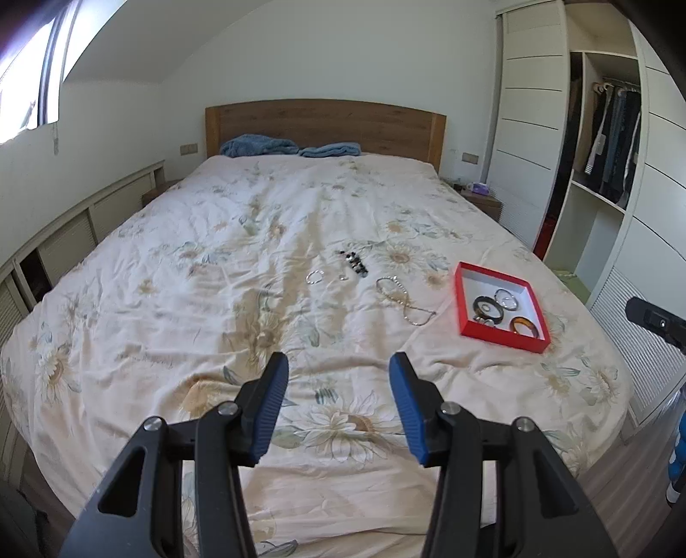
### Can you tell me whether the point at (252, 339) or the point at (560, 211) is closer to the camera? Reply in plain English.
Looking at the point at (252, 339) and the point at (560, 211), what sits nearer the lens is the point at (252, 339).

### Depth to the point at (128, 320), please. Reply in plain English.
Relative to the camera, the point at (128, 320) sits at a depth of 0.387 metres.

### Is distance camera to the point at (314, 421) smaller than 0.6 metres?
Yes

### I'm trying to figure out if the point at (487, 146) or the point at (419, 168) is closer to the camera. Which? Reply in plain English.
Comparing how far the point at (487, 146) and the point at (419, 168) are from the camera, the nearer is the point at (419, 168).

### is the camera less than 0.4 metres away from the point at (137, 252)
No

